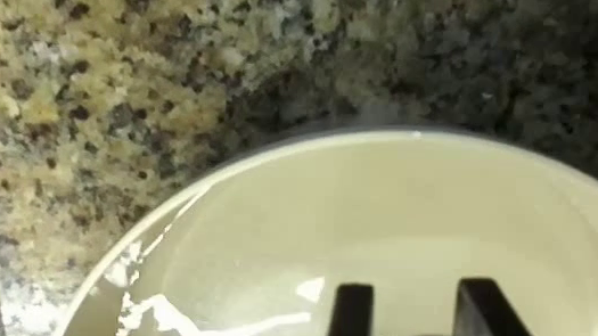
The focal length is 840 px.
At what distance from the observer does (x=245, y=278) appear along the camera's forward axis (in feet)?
1.188

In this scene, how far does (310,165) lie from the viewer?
0.342 m

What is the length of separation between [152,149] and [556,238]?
0.570 ft

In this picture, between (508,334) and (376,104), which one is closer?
(508,334)

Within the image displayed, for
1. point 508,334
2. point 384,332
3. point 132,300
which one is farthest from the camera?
point 384,332

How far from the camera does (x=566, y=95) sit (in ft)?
1.153

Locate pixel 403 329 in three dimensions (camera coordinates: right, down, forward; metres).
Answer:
(0.047, 0.072, 0.369)

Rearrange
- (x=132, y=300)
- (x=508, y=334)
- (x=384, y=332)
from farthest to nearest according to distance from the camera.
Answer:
1. (x=384, y=332)
2. (x=132, y=300)
3. (x=508, y=334)

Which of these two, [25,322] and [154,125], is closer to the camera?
[154,125]

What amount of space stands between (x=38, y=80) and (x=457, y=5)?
175 mm

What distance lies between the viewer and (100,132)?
0.360 meters

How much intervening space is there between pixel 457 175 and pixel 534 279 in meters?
0.061

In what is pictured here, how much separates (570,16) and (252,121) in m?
0.134

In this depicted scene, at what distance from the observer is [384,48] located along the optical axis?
1.144ft

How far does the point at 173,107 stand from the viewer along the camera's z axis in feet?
1.169

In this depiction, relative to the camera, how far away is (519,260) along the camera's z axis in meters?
0.356

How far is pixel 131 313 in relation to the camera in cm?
34.8

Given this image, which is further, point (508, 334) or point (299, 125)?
point (299, 125)

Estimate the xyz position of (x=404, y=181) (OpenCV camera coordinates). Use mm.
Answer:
(43, 6, 344)

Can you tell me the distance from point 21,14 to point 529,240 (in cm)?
23.0

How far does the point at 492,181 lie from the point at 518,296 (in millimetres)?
58

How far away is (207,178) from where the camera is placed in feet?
0.819

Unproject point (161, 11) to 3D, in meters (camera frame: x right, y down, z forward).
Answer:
(-0.056, -0.063, 0.348)
